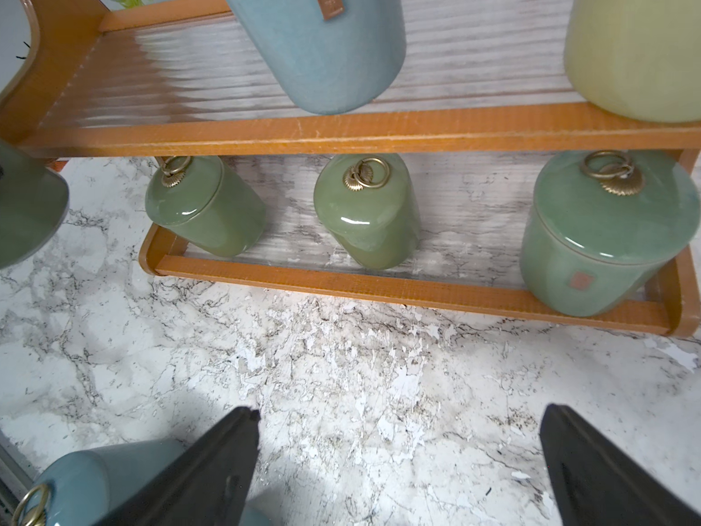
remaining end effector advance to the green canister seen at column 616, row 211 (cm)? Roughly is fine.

9 cm

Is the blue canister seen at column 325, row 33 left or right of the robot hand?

Left

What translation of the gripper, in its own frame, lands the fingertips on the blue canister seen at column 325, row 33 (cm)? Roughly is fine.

3 cm left; 11 cm up; 9 cm forward

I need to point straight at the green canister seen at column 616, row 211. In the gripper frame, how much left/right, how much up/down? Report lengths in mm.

114 mm right; 36 mm up

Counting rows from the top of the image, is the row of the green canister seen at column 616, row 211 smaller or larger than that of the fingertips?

Smaller

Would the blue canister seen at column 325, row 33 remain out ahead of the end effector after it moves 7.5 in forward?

No

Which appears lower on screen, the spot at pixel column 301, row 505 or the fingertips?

The spot at pixel column 301, row 505

